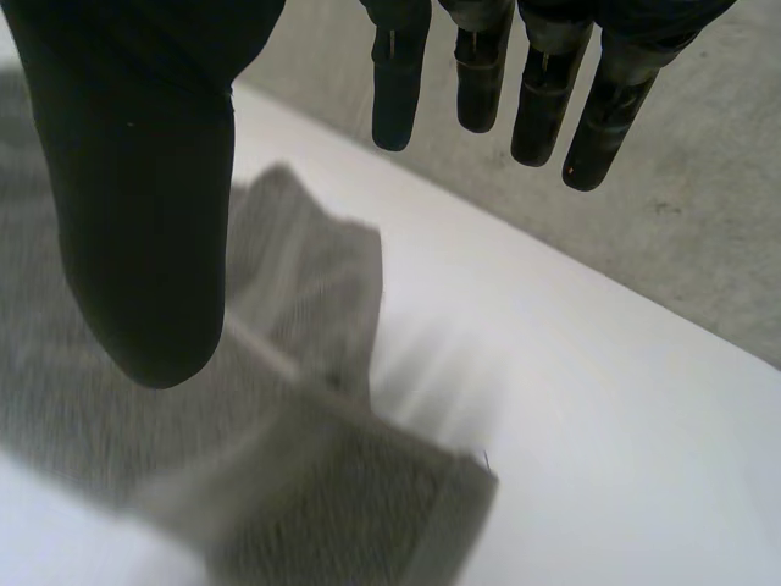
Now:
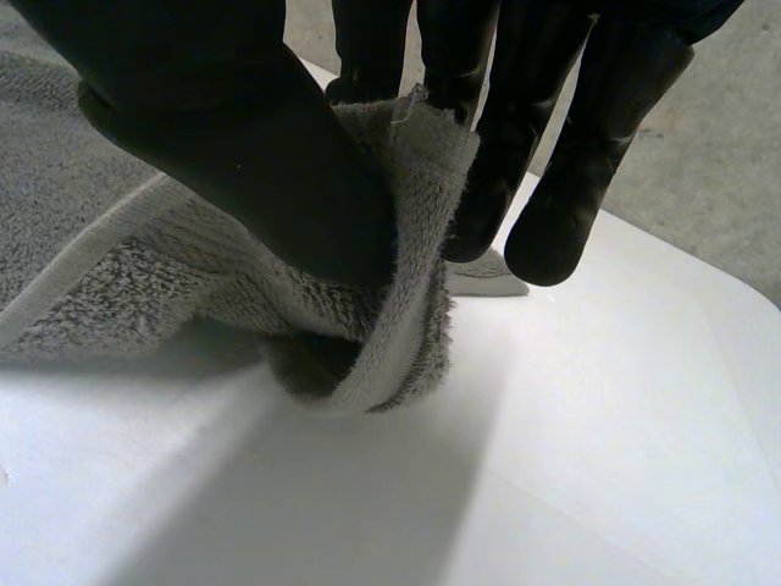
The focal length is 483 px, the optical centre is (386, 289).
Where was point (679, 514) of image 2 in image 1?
out of view
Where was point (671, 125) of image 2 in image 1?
[689, 200]
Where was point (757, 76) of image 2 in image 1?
[778, 155]
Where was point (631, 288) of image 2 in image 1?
[646, 390]
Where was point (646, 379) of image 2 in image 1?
[660, 521]
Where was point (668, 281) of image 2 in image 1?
[686, 374]
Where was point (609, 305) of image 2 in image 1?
[621, 418]
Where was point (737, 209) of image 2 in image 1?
[760, 288]
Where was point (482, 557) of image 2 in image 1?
out of view
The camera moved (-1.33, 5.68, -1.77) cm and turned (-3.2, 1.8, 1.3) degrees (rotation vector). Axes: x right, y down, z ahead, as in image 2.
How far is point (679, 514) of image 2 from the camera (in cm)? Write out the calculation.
Match in image 1: out of view, so can't triangulate
Depth by eye ≈ 21.2 cm
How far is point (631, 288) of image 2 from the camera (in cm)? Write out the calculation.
Match in image 1: (646, 390)
Lens distortion: small
With the camera's turn undone = (646, 390) rotated by (3.2, -1.8, -1.3) degrees = (626, 355)
Disparity in y = 355 − 288 = 67 px
Pixels from centre = 355 − 289 = 66 px
Depth = (focal length × move down − pixels from centre × move ahead) / disparity = (483 × 5.68 − 66 × (-1.77)) / 67 = (2743.44 − (-116.82)) / 67 = 2860.26 / 67 = 42.7 cm
